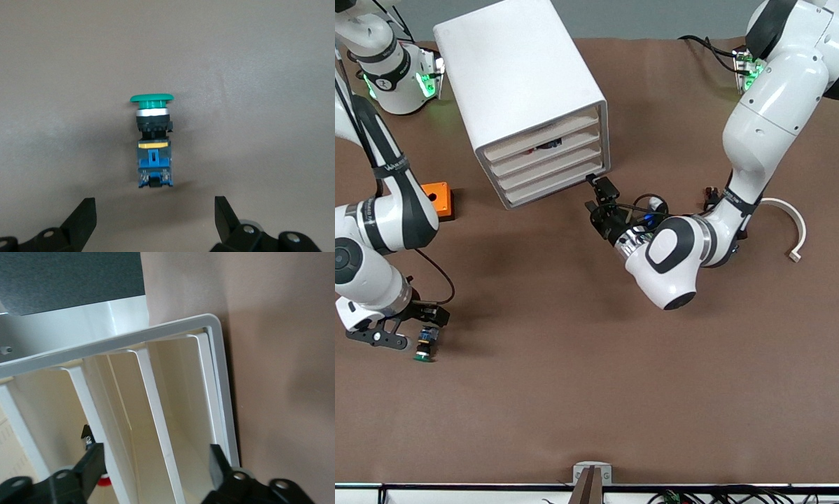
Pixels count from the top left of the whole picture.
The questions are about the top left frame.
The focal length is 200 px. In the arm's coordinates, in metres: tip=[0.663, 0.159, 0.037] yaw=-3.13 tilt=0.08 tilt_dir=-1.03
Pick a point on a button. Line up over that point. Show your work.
Button: pixel (152, 142)
Going straight down, the gripper lands at: (159, 182)
Gap right in the picture ≈ -0.002 m
Gap up in the picture ≈ 0.046 m
Picture right, in the arm's axes = (cos(yaw), sin(yaw)) = (cos(-3.13), sin(-3.13)) = (-1.000, -0.012)
Picture up, in the arm's axes = (-sin(yaw), cos(yaw)) = (0.012, -1.000)
Move = gap right · picture right + gap up · picture up = -0.002 · (-1.000, -0.012) + 0.046 · (0.012, -1.000) = (0.003, -0.046) m
Target = tip + move = (0.663, 0.159) + (0.003, -0.046) = (0.666, 0.113) m
Distance to move = √(0.003² + (-0.046)²) = 0.046 m
Lined up before the move (within 0.02 m)? 0.046 ≥ 0.02, so no
